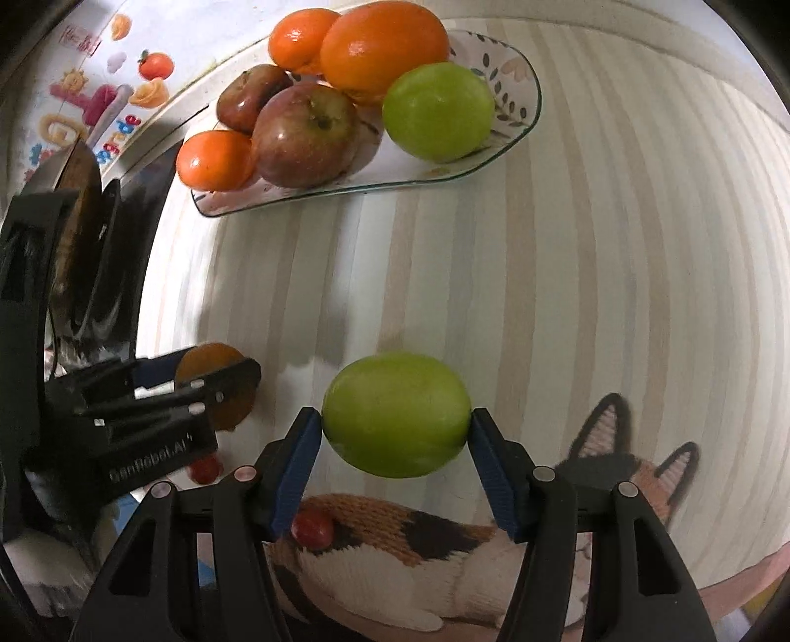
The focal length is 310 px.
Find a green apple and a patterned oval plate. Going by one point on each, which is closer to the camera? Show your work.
Green apple: pixel (396, 413), depth ≈ 10.0 cm
Patterned oval plate: pixel (379, 166), depth ≈ 16.3 cm
Compare the depths: 10.0 < 16.3
Closer: green apple
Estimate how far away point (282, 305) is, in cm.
18.8
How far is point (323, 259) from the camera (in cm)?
18.0
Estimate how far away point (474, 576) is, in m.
0.134
